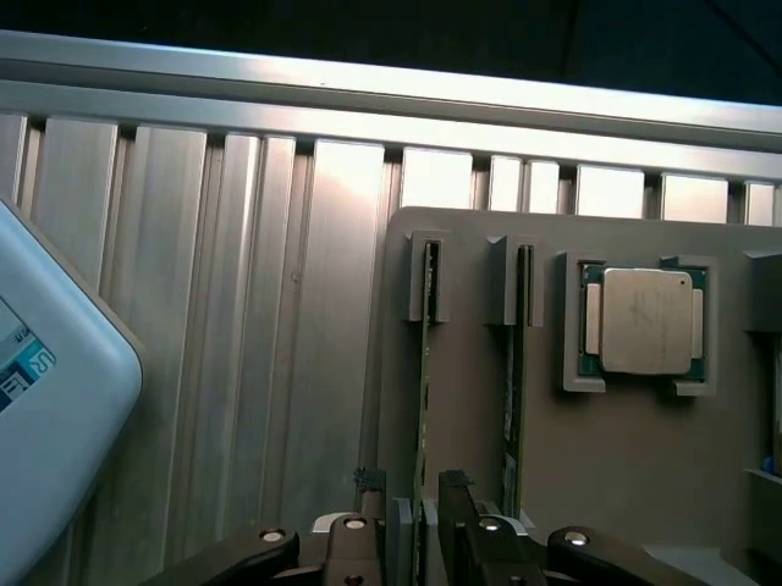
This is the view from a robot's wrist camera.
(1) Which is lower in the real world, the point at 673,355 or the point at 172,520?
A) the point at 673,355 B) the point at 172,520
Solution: B
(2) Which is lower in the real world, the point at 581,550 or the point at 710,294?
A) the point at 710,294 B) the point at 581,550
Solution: A
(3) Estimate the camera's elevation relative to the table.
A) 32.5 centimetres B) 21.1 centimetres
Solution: B
